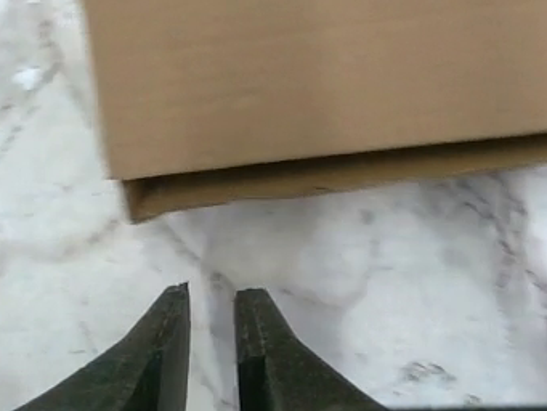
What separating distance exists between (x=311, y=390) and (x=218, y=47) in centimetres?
7.3

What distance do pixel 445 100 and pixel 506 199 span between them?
0.161ft

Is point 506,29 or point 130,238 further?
point 130,238

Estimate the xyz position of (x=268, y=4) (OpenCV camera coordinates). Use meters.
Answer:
(-0.001, -0.040, 0.127)

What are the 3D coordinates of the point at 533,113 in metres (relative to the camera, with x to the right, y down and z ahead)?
(0.052, -0.019, 0.131)

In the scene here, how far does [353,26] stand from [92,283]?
0.10 metres

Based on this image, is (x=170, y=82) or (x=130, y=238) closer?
(x=170, y=82)

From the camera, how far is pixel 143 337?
10.7cm

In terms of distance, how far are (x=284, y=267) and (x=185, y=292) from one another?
40mm

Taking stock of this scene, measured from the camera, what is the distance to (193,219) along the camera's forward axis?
0.17m

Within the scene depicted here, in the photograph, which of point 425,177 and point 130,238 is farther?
point 130,238

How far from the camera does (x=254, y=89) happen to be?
5.10 inches

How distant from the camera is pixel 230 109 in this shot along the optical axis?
0.13 metres

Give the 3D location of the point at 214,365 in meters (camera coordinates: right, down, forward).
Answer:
(-0.017, 0.044, 0.174)

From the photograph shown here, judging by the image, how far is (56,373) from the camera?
175 millimetres

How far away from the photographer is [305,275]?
0.558ft

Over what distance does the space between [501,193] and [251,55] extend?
0.260 ft

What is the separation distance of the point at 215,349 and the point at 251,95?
0.08 metres

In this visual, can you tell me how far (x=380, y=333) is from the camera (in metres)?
0.17

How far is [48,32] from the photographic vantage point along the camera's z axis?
0.524 feet

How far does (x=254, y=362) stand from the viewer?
9.7 cm
